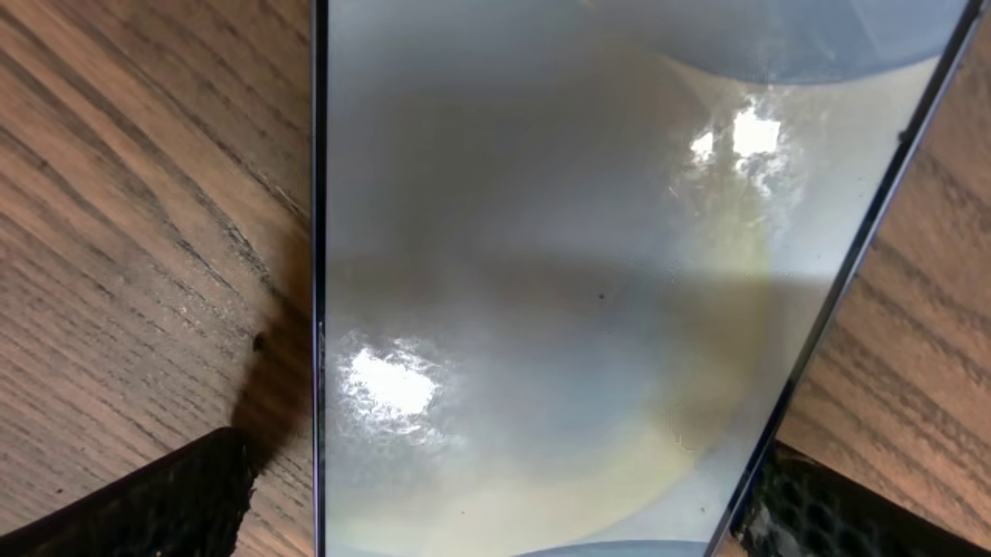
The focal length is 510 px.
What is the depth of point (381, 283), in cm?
8.1
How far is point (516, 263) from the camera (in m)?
0.079
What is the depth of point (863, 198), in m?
0.073
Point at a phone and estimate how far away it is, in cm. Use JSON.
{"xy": [610, 164], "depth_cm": 7.2}
